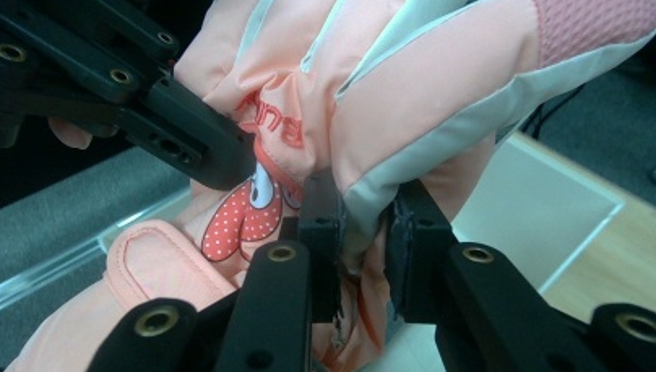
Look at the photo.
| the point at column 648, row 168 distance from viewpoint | 118 centimetres |
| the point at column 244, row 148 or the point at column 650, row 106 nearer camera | the point at column 244, row 148 |
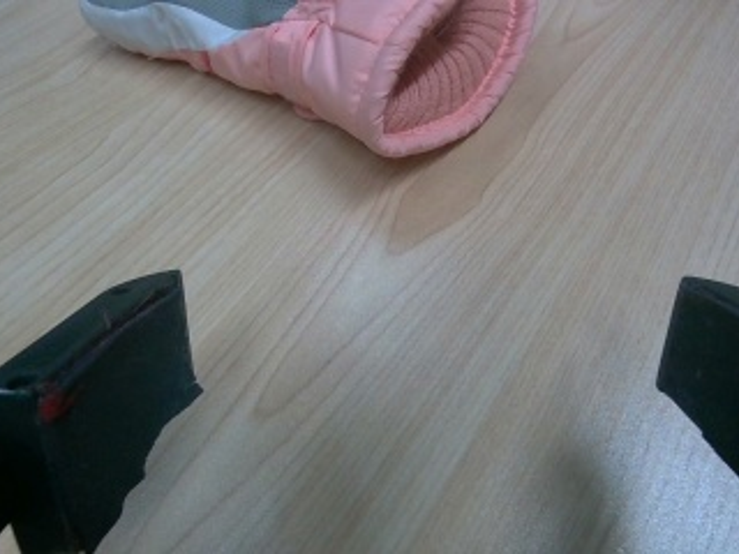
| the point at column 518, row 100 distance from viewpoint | 19 centimetres |
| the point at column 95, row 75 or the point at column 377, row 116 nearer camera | the point at column 377, row 116 |
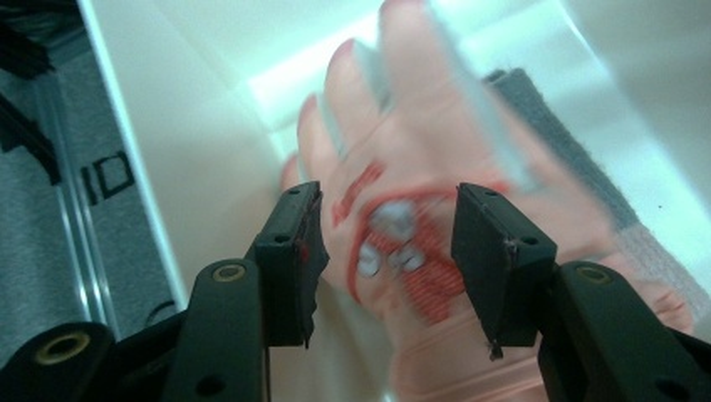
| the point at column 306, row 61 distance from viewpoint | 24 centimetres |
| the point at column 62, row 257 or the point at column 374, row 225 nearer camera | the point at column 374, row 225 |
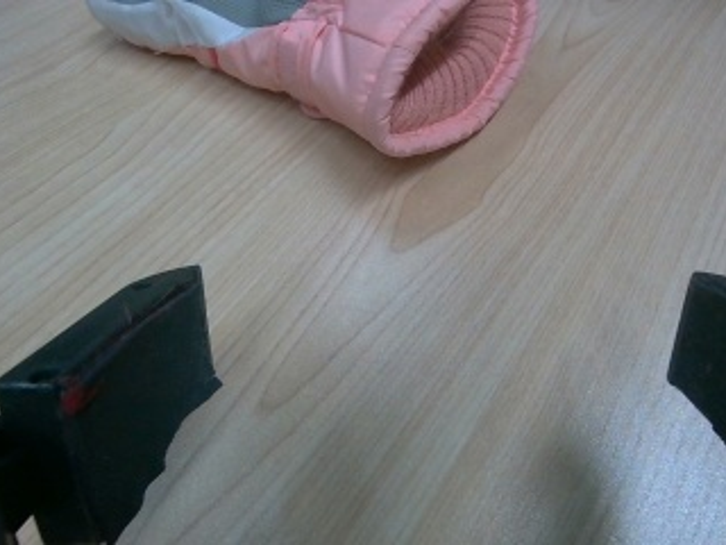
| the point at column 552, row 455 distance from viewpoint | 11 centimetres |
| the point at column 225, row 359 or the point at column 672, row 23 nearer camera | the point at column 225, row 359 |
